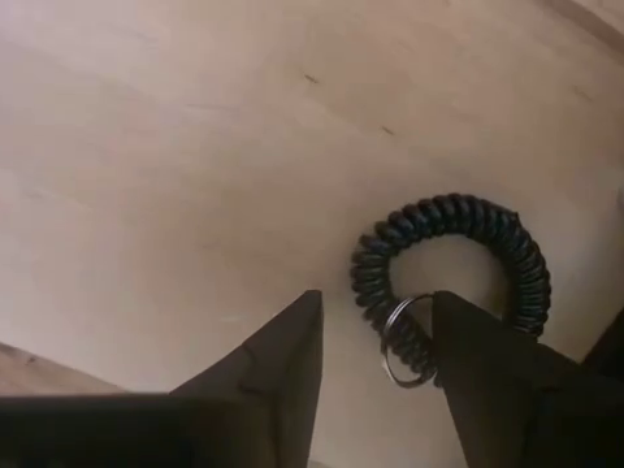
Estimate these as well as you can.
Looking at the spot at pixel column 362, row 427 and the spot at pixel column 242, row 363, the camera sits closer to the spot at pixel column 242, row 363.
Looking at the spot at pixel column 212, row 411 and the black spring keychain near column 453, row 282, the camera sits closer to the spot at pixel column 212, row 411.
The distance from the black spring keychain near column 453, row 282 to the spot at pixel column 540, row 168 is 4 centimetres.
